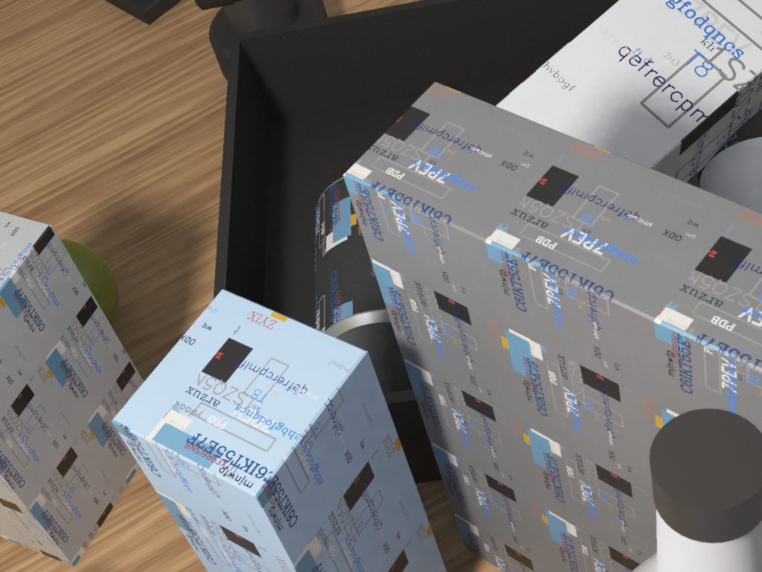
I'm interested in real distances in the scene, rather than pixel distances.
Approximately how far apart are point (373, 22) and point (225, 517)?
42.1 cm

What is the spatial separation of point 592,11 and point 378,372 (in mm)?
283

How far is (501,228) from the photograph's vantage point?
442 mm

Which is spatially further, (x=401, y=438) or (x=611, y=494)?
(x=401, y=438)

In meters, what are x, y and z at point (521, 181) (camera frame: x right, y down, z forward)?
(0.047, -0.035, 0.453)

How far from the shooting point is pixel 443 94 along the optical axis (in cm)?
48.8

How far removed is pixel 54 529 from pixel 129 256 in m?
0.217

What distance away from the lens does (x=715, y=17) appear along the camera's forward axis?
675 mm

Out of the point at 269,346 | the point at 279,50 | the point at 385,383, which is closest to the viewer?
the point at 269,346

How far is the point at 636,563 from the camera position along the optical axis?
0.548 meters

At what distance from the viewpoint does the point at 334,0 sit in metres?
0.981

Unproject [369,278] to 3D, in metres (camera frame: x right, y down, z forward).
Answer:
(-0.006, -0.004, 0.702)

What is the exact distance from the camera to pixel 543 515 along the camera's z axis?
578 millimetres

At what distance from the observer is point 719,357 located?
396 millimetres

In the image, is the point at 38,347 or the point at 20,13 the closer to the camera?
the point at 38,347

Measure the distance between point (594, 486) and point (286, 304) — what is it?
320mm

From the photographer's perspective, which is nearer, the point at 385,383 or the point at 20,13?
the point at 385,383

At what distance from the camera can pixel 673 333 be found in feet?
1.325

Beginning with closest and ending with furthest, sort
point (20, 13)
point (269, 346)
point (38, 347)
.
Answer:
point (269, 346), point (38, 347), point (20, 13)

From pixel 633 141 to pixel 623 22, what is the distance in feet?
0.217

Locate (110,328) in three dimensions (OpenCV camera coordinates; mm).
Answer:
(-140, 22, 698)

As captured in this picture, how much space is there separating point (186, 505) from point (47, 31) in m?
0.597

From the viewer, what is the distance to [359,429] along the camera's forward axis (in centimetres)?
51.5
